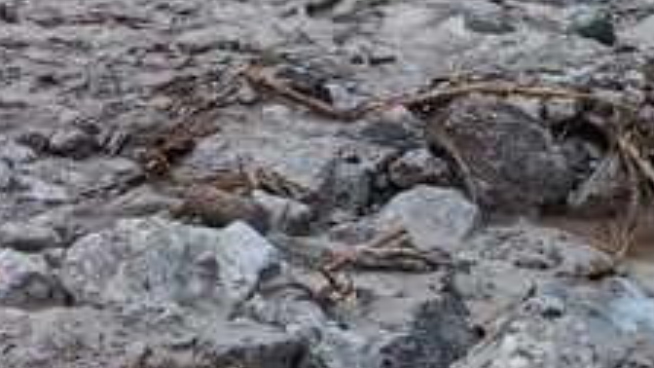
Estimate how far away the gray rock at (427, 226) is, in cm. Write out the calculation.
Endpoints: (374, 221), (481, 221)
True size ~ 30.6 cm
Size in the image = 481 - 374 = 107 px
Focal length ~ 1280 px
Depth = focal length * true size / size in the image = 1280 * 30.6 / 107 = 366.1 cm
